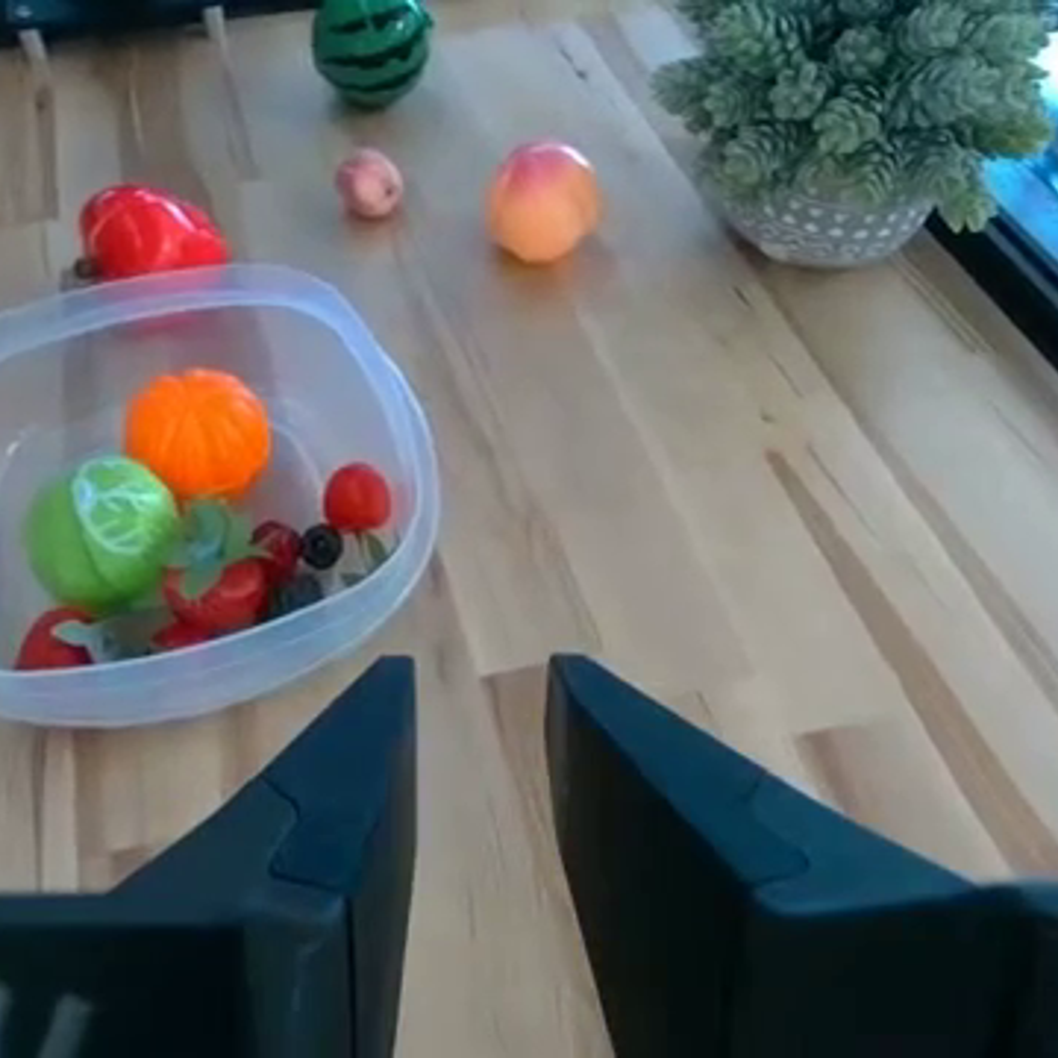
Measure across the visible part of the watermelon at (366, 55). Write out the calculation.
Real size ≈ 6.0 cm
Edges: (312, 55), (427, 55)
Size in the image = 427 − 312 = 115 px
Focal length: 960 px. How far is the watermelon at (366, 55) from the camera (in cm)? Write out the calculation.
Depth = focal length × real size ÷ size in the image = 960 × 6.0 ÷ 115 = 50.1 cm
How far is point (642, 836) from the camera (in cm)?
7.4
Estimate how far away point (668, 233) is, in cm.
46.4
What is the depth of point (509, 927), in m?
0.269
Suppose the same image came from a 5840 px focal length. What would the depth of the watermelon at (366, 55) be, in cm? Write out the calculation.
Depth = focal length × real size ÷ size in the image = 5840 × 6.0 ÷ 115 = 304.7 cm
